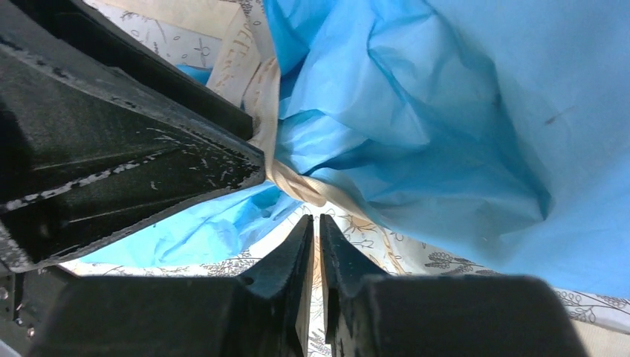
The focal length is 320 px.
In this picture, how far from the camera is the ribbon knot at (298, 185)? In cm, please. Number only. 15.0
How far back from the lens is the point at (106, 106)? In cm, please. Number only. 9.4
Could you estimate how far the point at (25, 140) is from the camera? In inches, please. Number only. 3.6
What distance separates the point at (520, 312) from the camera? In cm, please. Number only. 3.1
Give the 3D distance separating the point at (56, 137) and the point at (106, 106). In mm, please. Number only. 17
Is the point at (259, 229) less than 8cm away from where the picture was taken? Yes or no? no
